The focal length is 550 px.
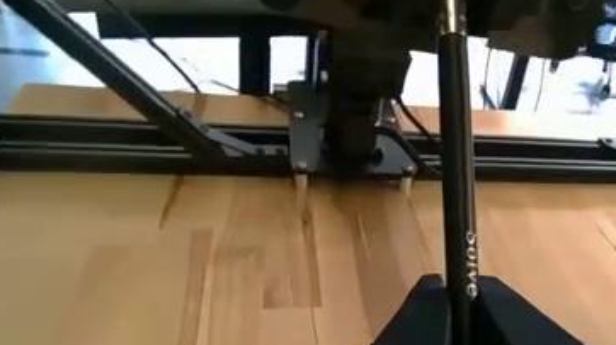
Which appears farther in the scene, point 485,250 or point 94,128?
point 94,128

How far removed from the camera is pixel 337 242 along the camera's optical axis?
0.488 metres

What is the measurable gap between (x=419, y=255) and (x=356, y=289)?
7.3 centimetres

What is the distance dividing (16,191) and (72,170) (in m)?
0.049

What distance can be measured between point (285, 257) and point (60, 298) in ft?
0.531

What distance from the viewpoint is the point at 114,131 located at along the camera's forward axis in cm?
59.4

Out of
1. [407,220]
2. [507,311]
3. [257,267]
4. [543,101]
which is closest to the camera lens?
[507,311]

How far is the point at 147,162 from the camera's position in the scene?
0.561 m

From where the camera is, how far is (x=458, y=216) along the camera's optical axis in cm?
9.7

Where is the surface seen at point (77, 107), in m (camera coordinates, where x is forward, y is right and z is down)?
(0.654, -0.243, -0.068)

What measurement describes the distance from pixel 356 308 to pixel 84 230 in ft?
0.768

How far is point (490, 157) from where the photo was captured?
1.981 ft

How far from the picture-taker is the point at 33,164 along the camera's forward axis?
21.93 inches

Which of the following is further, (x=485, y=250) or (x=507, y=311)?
(x=485, y=250)

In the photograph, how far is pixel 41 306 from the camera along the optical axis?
41.7cm

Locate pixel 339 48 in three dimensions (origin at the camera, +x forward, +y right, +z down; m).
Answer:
(0.498, 0.030, -0.110)

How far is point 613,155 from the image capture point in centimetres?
62.3

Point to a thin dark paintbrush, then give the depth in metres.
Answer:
(450,97), 0.106 metres
